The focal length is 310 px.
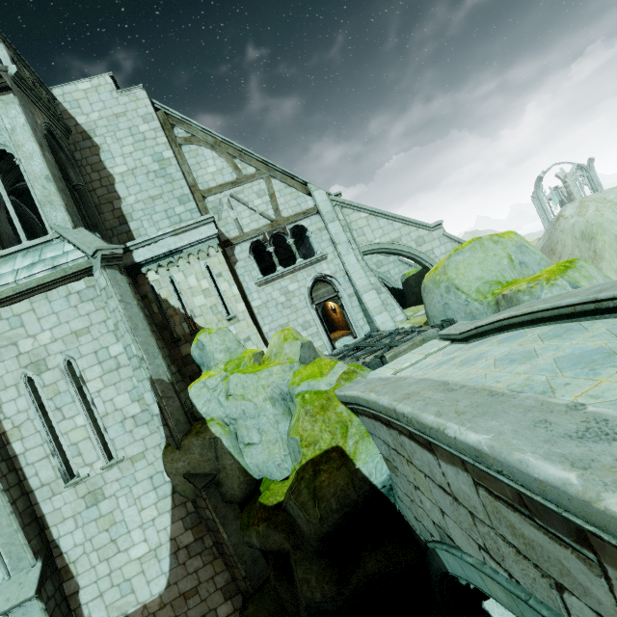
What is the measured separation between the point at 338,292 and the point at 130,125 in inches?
430

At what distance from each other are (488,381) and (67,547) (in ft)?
34.2

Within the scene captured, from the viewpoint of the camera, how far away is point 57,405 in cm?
799

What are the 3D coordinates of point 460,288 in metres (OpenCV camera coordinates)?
(4.28, -0.56, 8.70)

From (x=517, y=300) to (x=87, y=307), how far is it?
10884mm

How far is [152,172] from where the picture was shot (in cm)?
1240

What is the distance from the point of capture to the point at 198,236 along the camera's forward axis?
11.9m

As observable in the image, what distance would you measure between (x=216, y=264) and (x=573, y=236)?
3864 centimetres

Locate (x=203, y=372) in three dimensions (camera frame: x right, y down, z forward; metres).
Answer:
(-3.36, 2.06, 9.91)

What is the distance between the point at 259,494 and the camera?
738 centimetres

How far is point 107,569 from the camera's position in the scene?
7.72 m

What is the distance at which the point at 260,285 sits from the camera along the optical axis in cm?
1337

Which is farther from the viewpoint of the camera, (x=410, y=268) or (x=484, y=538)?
(x=410, y=268)

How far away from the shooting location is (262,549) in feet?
20.7

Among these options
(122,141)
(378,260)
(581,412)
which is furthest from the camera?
(378,260)

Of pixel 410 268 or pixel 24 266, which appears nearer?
pixel 24 266

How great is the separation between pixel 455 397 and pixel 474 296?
639cm

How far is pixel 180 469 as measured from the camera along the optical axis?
7898 millimetres

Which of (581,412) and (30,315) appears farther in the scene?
(30,315)

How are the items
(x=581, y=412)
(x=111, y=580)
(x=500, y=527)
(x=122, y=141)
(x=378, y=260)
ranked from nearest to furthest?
(x=581, y=412) < (x=500, y=527) < (x=111, y=580) < (x=122, y=141) < (x=378, y=260)

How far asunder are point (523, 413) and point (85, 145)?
15.9 metres

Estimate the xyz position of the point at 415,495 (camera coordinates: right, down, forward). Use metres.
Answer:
(1.64, 2.85, 4.71)

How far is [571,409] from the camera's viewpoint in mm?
2051
